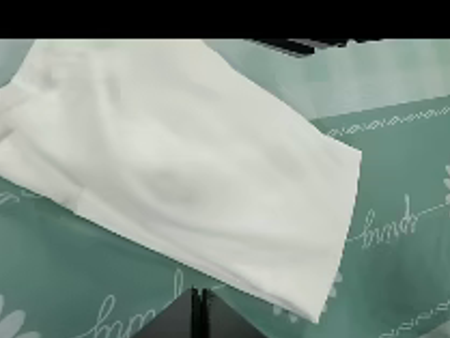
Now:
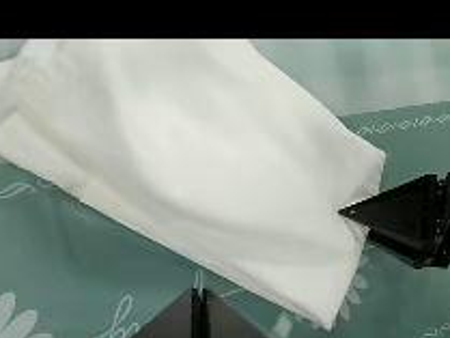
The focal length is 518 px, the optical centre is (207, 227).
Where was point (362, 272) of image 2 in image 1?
[340, 267]
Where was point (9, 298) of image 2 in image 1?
out of view
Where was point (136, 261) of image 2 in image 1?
[117, 262]
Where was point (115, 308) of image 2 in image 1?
[98, 308]
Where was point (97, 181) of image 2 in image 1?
[78, 189]
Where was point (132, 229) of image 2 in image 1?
[112, 232]
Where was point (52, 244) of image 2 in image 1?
[37, 249]
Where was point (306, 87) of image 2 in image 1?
[276, 93]
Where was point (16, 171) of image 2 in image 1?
[0, 182]
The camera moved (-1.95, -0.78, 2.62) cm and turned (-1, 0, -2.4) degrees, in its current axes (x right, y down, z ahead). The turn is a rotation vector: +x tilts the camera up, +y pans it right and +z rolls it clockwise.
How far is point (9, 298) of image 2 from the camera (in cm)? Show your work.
Match in image 1: out of view, so can't triangulate
Depth by eye ≈ 34.2 cm
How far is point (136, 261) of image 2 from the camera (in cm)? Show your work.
Match in image 1: (117, 262)
Lens distortion: small
Without the rotation = (117, 262) rotated by (1, 0, 2.4) degrees = (116, 249)
Shift in x = 116 - 136 = -20 px
Pixels from centre = 116 - 207 = -91 px
Depth = (focal length · move right - pixels from centre · move ahead) / shift = (518 · (-1.95) - (-91) · 2.62) / (-20) = (-1010.1 - (-238.42)) / (-20) = -771.68 / (-20) = 38.6 cm
